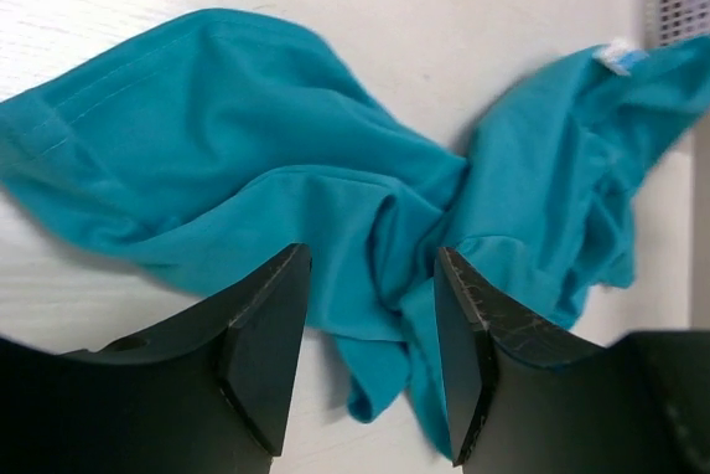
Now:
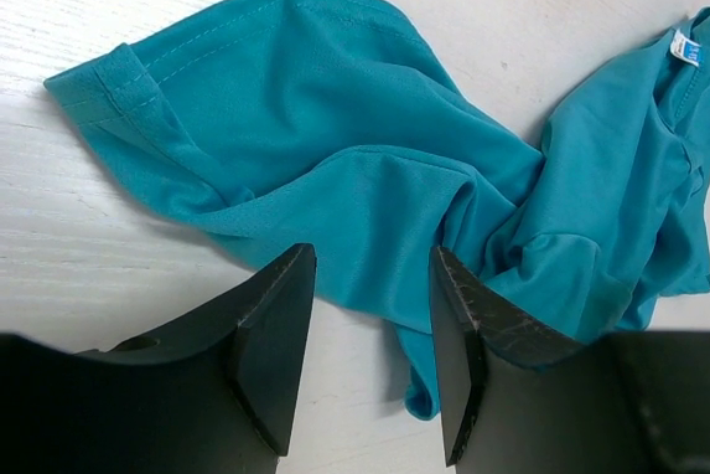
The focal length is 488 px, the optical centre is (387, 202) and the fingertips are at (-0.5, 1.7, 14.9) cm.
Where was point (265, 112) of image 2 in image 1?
[187, 141]
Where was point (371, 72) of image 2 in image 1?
[289, 96]
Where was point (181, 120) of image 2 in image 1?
[98, 157]
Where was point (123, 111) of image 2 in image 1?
[34, 154]
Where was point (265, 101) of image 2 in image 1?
[186, 130]
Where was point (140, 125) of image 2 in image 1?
[52, 166]
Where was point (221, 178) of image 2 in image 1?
[143, 209]
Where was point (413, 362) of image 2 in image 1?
[352, 370]
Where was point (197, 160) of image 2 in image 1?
[115, 195]
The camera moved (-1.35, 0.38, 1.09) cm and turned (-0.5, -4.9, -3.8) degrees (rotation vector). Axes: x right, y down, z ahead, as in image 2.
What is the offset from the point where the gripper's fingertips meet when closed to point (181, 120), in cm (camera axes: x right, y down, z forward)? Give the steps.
In image 1: (98, 157)
Lens distortion: small
Without the rotation = (98, 157) rotated by (0.5, 4.9, 3.8) degrees = (155, 138)
Parallax in x = 155 - 181 = -26 px
Pixels from centre = 155 - 387 = -232 px
Depth = (focal length * move right - pixels from centre * move ahead) / parallax = (488 * (-1.35) - (-232) * 1.09) / (-26) = (-658.8 - (-252.88)) / (-26) = -405.92 / (-26) = 15.6 cm
Right of the camera = (x - centre x) * depth / focal length = (181 - 387) * 15.6 / 488 = -6.6 cm
Down from the camera = (y - centre y) * depth / focal length = (120 - 202) * 15.6 / 488 = -2.6 cm
Offset = (right, down, depth) - fingertips = (-6.6, -2.6, 15.6) - (-0.5, 1.7, 14.9) = (-6.1, -4.3, 0.7) cm
Is that point where the fingertips would close? no
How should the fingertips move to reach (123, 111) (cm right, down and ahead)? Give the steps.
In image 1: (34, 154)
Lens distortion: small
Without the rotation = (34, 154) rotated by (0.5, 4.9, 3.8) degrees = (97, 132)
Parallax in x = 97 - 123 = -26 px
Pixels from centre = 97 - 387 = -290 px
Depth = (focal length * move right - pixels from centre * move ahead) / parallax = (488 * (-1.35) - (-290) * 1.09) / (-26) = (-658.8 - (-316.1)) / (-26) = -342.7 / (-26) = 13.2 cm
Right of the camera = (x - centre x) * depth / focal length = (123 - 387) * 13.2 / 488 = -7.1 cm
Down from the camera = (y - centre y) * depth / focal length = (111 - 202) * 13.2 / 488 = -2.5 cm
Offset = (right, down, depth) - fingertips = (-7.1, -2.5, 13.2) - (-0.5, 1.7, 14.9) = (-6.6, -4.2, -1.7) cm
Is that point where the fingertips would close? no
